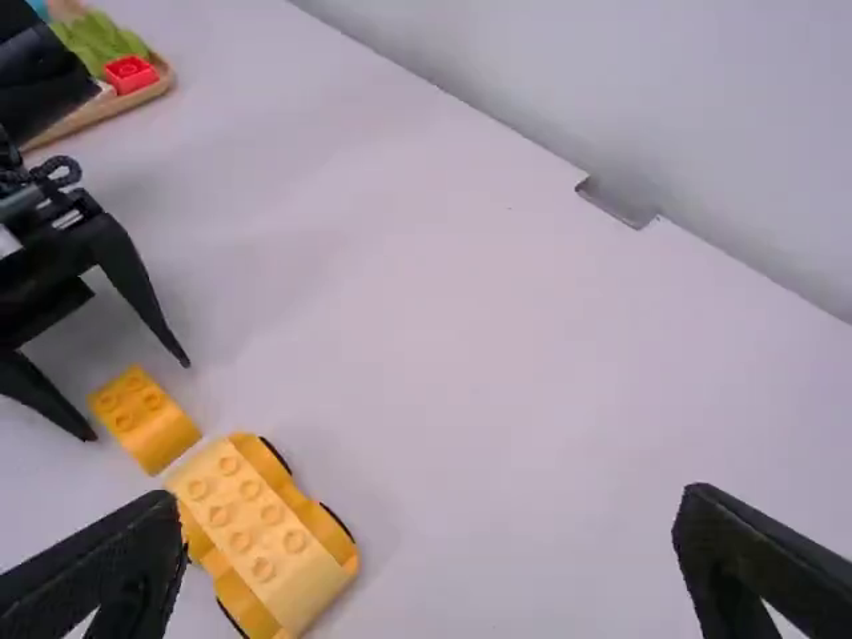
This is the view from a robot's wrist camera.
Actual length of the block at (149, 425), please. Measure in centimeters. -> roughly 5 cm
